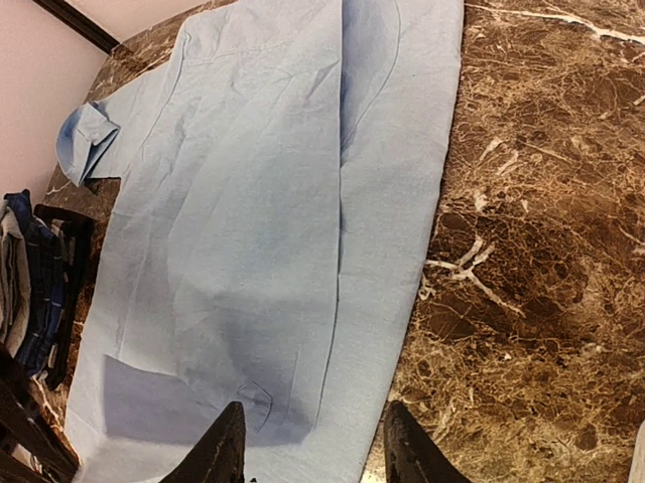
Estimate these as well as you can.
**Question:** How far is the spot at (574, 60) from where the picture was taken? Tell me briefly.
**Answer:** 0.194m or so.

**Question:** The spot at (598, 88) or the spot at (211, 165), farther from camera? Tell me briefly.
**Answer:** The spot at (211, 165).

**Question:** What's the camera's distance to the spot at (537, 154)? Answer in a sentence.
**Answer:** I'd say 0.196m.

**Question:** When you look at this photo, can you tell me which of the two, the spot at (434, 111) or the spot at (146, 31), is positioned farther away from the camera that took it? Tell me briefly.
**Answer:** Looks like the spot at (146, 31).

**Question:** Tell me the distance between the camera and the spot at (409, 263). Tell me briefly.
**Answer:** Close to 0.214m.

